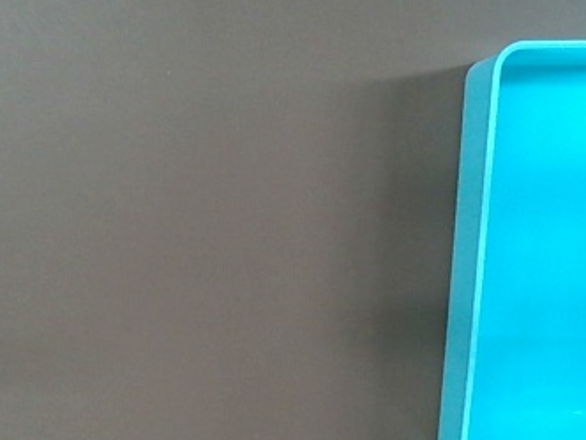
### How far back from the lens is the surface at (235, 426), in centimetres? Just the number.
52.0

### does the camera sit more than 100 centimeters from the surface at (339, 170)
No.

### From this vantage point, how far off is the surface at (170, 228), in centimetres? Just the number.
49.0

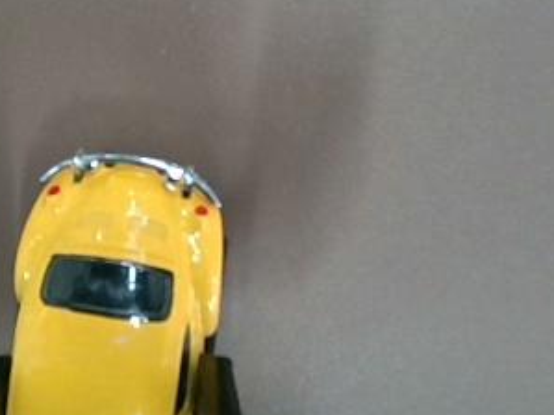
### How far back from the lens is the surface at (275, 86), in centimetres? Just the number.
16.0

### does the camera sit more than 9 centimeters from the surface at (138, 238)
Yes.

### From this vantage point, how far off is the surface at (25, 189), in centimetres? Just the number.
16.1

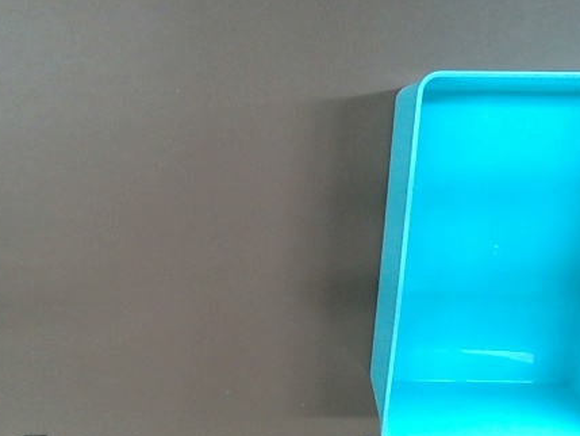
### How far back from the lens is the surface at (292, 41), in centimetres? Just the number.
47.8

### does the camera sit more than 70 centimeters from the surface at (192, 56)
No.

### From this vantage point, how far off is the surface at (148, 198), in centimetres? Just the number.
49.9

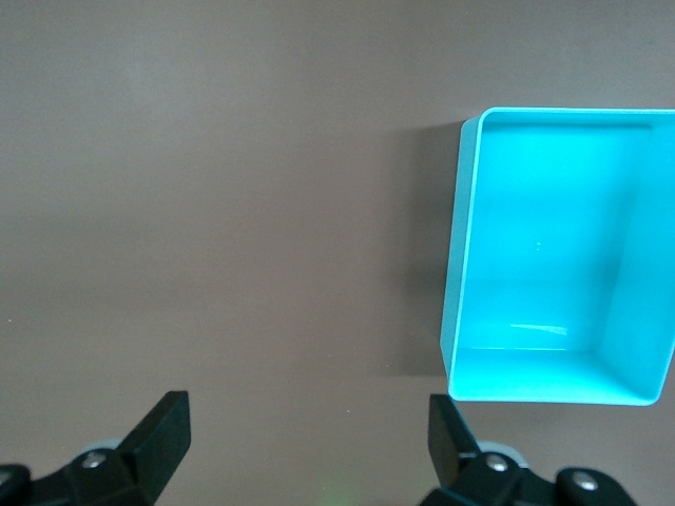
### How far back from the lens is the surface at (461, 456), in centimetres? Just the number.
11.2

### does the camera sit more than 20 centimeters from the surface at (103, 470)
No.

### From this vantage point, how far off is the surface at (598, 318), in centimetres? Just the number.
53.3

